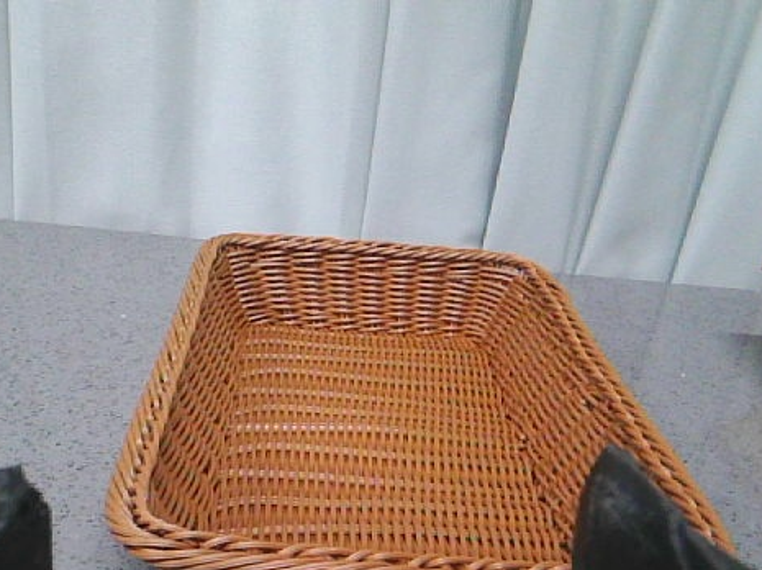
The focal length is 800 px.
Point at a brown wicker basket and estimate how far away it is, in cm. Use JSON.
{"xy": [371, 426], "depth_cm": 47.0}
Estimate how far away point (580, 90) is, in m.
0.686
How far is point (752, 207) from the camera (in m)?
0.746
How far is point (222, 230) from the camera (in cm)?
75.3
